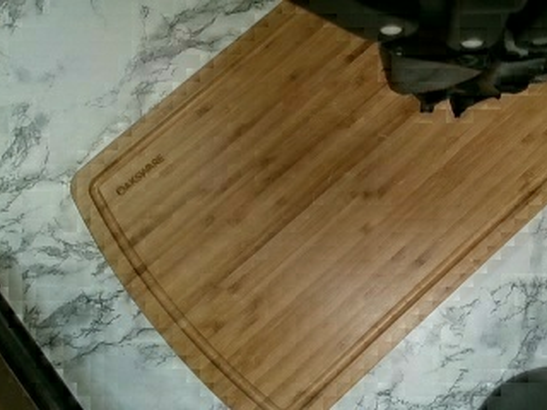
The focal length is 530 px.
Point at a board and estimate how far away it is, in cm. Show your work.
Position in the image: (341, 222)
Edge pixels: (229, 48), (448, 292)
Size in the image = √((448 − 229)² + (292 − 48)²) = 328 px
Actual size ≈ 29.2 cm
Distance = focal length × actual size ÷ size in the image = 530 × 29.2 ÷ 328 = 47.2 cm
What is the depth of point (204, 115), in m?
0.47
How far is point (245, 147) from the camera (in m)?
0.46
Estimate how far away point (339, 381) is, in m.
0.44
